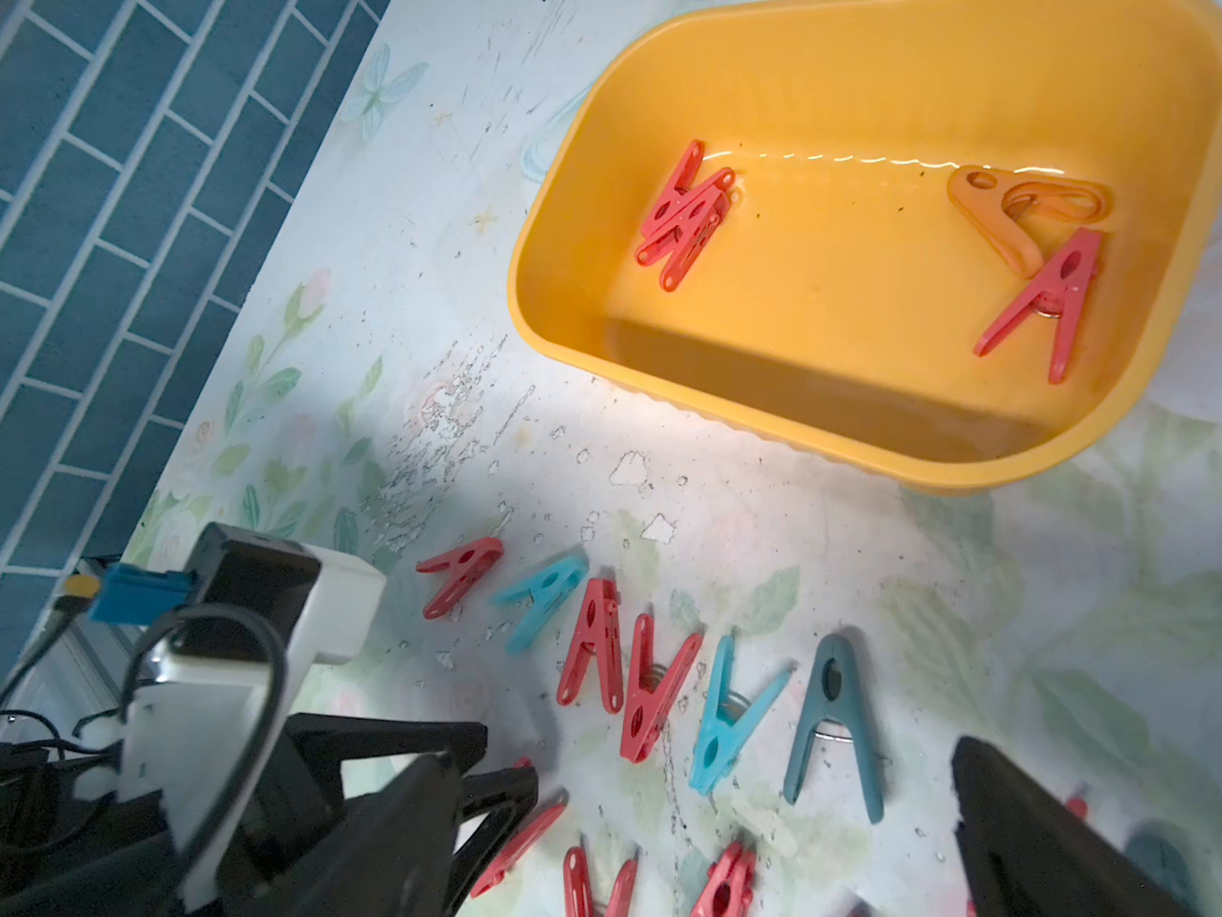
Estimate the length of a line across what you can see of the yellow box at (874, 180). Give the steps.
True size ≈ 24.8 cm
Endpoints: (595, 85), (1188, 287)
Apparent size = √((1188 - 595)² + (287 - 85)²) = 626 px
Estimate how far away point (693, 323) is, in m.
0.27
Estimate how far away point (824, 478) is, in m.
0.23
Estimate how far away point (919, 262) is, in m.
0.23
